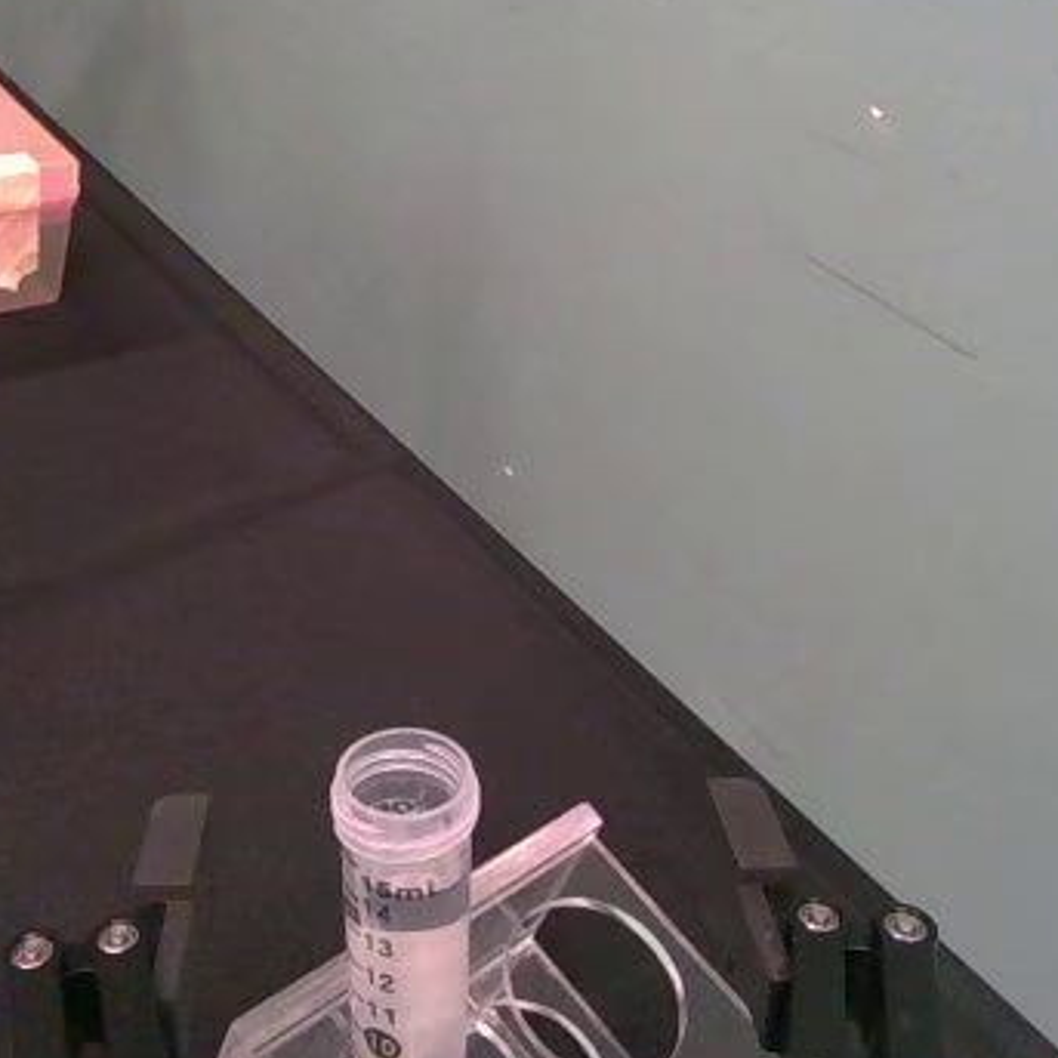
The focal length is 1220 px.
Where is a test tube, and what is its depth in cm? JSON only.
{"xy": [405, 785], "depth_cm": 15.8}
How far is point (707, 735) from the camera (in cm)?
35.0
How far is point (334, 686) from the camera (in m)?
0.33
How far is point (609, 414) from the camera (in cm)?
80.5
